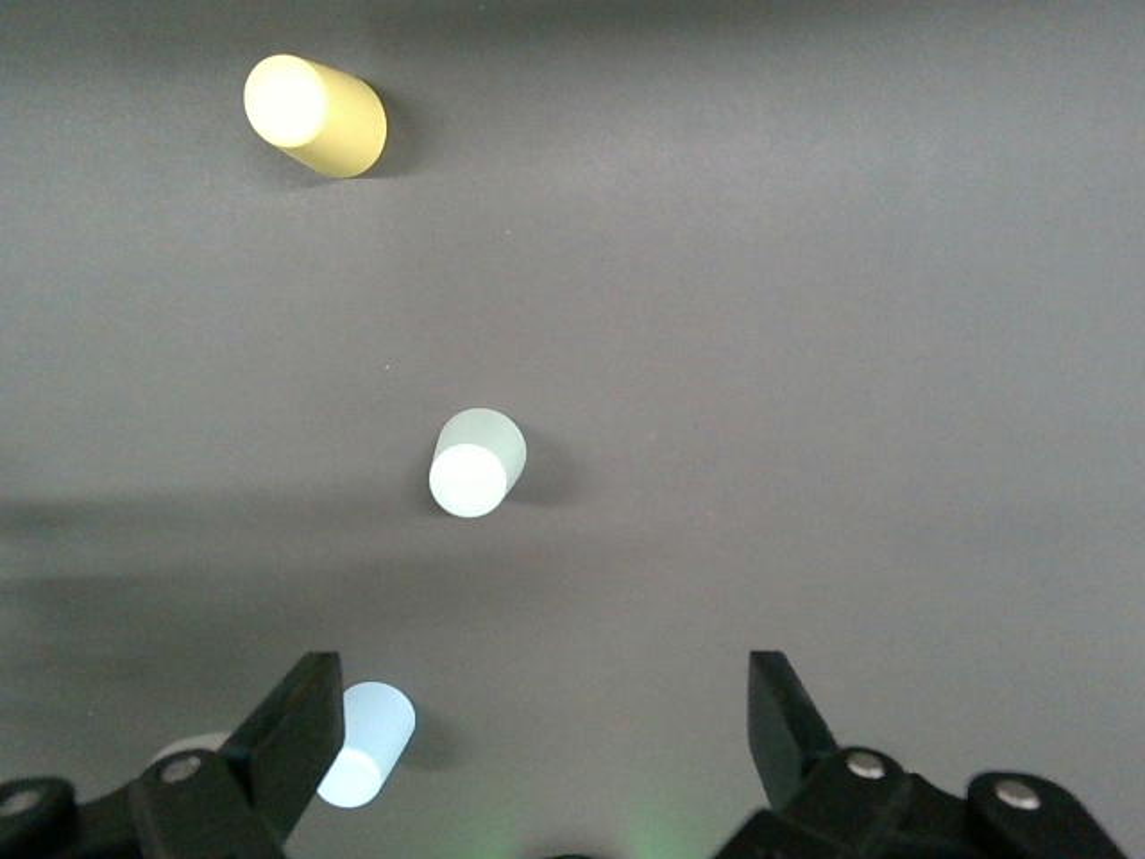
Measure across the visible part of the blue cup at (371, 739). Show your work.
Actual size ≈ 10.4 cm
Edge pixels: (353, 807), (386, 685)
Size in pixels = √((386 - 353)² + (807 - 685)²) = 126 px
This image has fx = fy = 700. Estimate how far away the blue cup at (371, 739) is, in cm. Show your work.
Distance from the camera = focal length · actual size / size in pixels = 700 · 10.4 / 126 = 57.8 cm
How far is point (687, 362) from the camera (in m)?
0.57
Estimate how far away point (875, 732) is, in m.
0.66
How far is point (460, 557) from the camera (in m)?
0.61
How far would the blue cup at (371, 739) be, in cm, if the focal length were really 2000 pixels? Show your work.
Distance from the camera = focal length · actual size / size in pixels = 2000 · 10.4 / 126 = 165.1 cm
